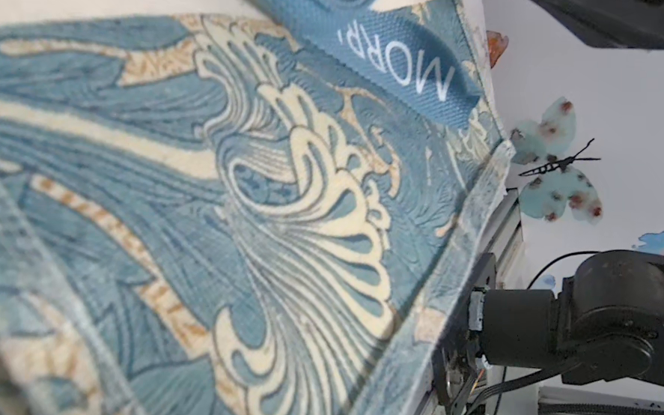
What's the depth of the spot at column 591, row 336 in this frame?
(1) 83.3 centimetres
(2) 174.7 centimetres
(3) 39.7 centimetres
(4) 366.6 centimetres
3
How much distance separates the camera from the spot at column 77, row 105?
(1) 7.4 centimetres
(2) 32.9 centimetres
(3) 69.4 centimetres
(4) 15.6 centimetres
1
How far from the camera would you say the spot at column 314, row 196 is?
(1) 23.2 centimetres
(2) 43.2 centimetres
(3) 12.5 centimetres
3
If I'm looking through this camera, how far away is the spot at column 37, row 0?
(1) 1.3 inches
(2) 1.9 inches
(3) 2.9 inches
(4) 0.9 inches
3
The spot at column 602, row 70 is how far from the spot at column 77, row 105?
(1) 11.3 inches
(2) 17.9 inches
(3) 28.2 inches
3
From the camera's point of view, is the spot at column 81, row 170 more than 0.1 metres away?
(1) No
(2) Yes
1
